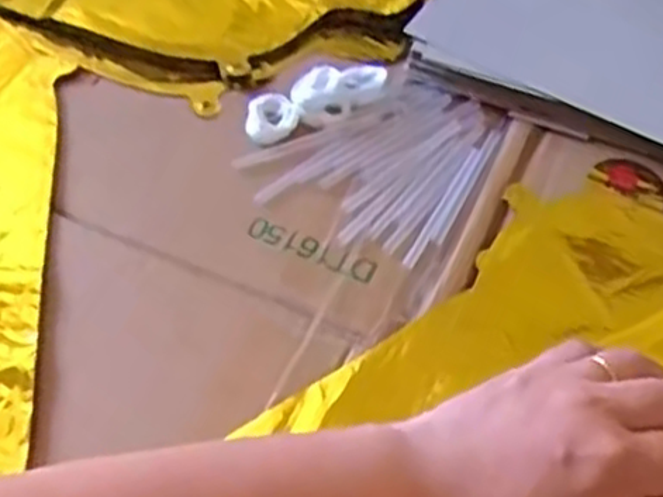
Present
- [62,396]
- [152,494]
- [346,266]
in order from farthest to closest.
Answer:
[346,266]
[62,396]
[152,494]

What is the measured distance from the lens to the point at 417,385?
391 mm

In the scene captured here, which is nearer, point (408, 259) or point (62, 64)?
point (408, 259)

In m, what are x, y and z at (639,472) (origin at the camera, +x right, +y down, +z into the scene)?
(0.109, 0.079, 0.316)

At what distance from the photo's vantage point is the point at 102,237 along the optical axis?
0.434 metres

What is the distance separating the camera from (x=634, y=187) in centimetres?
46.2

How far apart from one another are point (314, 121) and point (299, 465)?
229 mm

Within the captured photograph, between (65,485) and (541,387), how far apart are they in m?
0.174

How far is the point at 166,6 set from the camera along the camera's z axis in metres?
0.528

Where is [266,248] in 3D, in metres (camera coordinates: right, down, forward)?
(-0.030, 0.000, 0.434)

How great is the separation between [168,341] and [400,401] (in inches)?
4.06

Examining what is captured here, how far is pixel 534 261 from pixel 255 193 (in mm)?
139

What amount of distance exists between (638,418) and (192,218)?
225 mm

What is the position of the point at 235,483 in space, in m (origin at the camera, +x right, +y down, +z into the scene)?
(-0.029, 0.072, 0.280)

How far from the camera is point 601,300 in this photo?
0.418m

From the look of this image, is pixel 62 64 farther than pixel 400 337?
Yes

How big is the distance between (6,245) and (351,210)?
15.8 cm

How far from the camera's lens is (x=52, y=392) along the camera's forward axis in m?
0.383

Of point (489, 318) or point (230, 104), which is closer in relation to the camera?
point (489, 318)

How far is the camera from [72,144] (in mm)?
468

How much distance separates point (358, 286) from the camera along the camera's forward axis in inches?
16.52

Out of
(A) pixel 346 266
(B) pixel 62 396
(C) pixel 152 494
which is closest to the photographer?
(C) pixel 152 494

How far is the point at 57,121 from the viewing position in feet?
1.563
